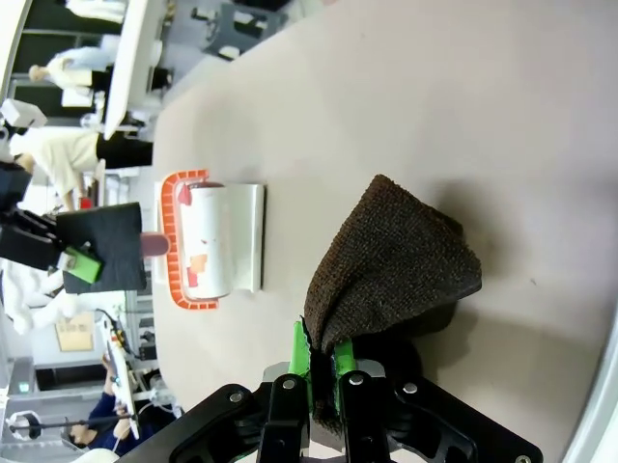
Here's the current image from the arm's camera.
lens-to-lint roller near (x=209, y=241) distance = 316 millimetres.
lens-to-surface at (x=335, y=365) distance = 115 millimetres.
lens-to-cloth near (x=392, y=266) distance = 128 millimetres.
